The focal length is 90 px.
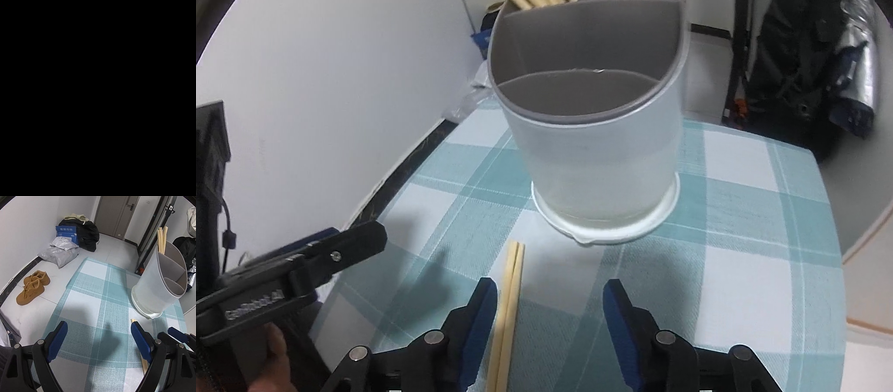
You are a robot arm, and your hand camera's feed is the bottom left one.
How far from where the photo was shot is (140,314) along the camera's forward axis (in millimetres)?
219

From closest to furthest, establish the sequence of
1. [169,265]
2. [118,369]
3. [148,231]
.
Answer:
[118,369], [169,265], [148,231]

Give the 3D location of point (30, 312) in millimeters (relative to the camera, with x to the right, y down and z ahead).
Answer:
(-490, 125, 542)

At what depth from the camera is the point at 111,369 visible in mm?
124

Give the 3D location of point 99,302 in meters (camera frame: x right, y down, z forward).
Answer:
(0.003, 0.020, 0.211)

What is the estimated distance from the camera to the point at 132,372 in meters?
0.122

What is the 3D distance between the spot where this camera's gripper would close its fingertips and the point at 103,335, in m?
0.053

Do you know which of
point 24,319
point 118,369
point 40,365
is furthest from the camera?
point 24,319

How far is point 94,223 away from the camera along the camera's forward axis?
1903mm

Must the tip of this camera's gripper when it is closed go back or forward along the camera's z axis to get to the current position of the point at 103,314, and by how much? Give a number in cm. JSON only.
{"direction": "forward", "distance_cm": 6.6}

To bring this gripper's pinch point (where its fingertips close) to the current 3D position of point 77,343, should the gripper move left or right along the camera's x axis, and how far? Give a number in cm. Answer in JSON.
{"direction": "left", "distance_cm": 3.7}

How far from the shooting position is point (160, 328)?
8.00 inches

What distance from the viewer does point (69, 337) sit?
14.7cm

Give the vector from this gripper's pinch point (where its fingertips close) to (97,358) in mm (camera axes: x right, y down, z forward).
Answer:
(-3, 71, 5)

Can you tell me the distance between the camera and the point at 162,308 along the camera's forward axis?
181mm

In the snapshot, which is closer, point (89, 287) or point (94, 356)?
point (94, 356)

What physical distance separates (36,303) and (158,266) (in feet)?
2.445

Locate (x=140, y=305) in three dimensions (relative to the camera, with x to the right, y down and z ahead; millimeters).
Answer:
(103, 26, 208)

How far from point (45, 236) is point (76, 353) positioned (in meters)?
1.153

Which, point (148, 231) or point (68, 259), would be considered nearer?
point (68, 259)

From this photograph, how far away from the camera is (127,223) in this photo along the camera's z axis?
5.614 feet

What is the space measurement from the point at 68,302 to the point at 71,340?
7.8 centimetres

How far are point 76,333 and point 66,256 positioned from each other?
35.28 inches

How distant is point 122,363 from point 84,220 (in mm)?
1356

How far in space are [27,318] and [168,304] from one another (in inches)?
29.96

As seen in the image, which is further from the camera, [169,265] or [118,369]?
[169,265]

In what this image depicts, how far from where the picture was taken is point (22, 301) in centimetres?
52.9
